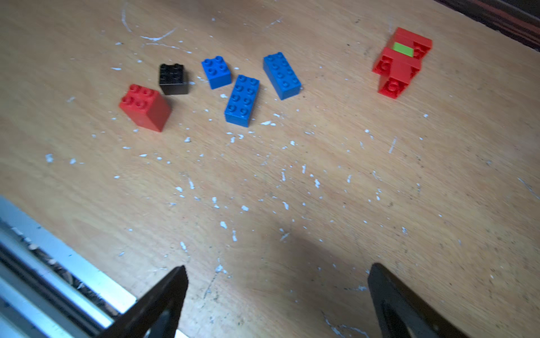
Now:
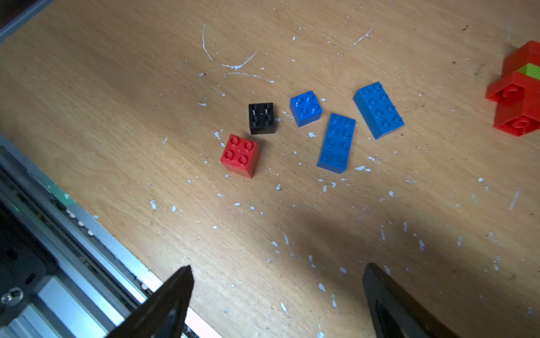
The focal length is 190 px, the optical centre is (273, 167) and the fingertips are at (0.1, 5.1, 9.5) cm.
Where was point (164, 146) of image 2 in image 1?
[69, 105]
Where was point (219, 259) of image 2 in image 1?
[118, 206]
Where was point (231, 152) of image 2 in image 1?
[131, 98]
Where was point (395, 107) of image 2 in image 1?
[294, 72]
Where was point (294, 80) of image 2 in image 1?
[211, 52]
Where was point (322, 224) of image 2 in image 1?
[227, 170]
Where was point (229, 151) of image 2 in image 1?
[128, 97]
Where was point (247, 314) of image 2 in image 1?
[144, 255]
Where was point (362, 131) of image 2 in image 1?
[269, 93]
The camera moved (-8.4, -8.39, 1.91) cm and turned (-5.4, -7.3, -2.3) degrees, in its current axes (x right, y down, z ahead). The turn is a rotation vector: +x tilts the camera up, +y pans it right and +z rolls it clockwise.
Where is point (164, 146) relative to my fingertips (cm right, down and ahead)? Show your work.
In image 1: (69, 105)
Lens distortion: small
Corrected for the turn = (69, 105) rotated by (5.4, 7.3, 2.3) degrees = (112, 86)
Parallax in y = 86 - 146 = -60 px
Pixels from centre = 86 - 167 = -81 px
Depth = (focal length × move down - pixels from centre × move ahead) / parallax = (190 × (-8.39) - (-81) × 1.91) / (-60) = (-1594.1 - (-154.71)) / (-60) = -1439.39 / (-60) = 24.0 cm
Right of the camera ≈ -13.9 cm
Down from the camera ≈ -2.5 cm
From the fingertips = (right, down, depth) - fingertips = (-13.9, -2.5, 24.0) - (0.1, 5.1, 9.5) = (-14.0, -7.6, 14.5) cm
Between the fingers? no
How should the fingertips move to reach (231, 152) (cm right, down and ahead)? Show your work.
In image 1: (131, 98)
Lens distortion: small
Corrected for the turn = (131, 98) rotated by (5.4, 7.3, 2.3) degrees = (164, 79)
Parallax in y = 79 - 152 = -73 px
Pixels from centre = 79 - 167 = -88 px
Depth = (focal length × move down - pixels from centre × move ahead) / parallax = (190 × (-8.39) - (-88) × 1.91) / (-73) = (-1594.1 - (-168.08)) / (-73) = -1426.02 / (-73) = 19.5 cm
Right of the camera = (x - centre x) × depth / focal length = (231 - 273) × 19.5 / 190 = -4.3 cm
Down from the camera = (y - centre y) × depth / focal length = (152 - 167) × 19.5 / 190 = -1.5 cm
From the fingertips = (right, down, depth) - fingertips = (-4.3, -1.5, 19.5) - (0.1, 5.1, 9.5) = (-4.4, -6.6, 10.0) cm
Between the fingers? no
